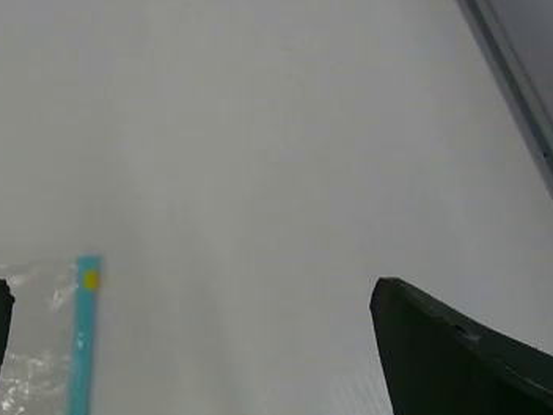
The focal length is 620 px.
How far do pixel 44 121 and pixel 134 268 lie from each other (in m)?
0.156

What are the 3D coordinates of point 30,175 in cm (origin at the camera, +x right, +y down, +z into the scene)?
(-20.3, -2.7, 48.9)

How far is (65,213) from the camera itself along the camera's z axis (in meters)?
0.477

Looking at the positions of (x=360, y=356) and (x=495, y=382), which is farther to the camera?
(x=360, y=356)

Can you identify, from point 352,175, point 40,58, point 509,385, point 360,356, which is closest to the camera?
point 509,385

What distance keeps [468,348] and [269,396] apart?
0.344 metres

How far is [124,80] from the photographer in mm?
519

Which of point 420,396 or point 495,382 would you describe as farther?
point 420,396

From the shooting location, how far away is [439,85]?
1.675 ft

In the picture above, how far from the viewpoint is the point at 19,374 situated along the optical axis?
0.433 metres

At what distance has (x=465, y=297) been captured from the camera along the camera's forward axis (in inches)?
17.73

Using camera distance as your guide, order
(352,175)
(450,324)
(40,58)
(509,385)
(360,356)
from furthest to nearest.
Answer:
(40,58) → (352,175) → (360,356) → (450,324) → (509,385)

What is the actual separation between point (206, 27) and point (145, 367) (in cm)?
29.2

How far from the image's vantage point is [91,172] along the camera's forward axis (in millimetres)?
489

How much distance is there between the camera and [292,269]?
45.9 cm

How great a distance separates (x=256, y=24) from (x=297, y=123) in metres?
0.104

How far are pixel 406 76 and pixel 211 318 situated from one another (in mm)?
251

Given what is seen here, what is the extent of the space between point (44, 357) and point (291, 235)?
0.671 feet

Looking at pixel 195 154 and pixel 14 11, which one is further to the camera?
pixel 14 11

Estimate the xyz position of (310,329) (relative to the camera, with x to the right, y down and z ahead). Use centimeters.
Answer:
(2.3, 8.6, 44.3)

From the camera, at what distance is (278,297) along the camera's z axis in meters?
0.451

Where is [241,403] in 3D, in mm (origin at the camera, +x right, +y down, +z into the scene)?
(-25, 135, 426)

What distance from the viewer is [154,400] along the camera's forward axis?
42.7cm
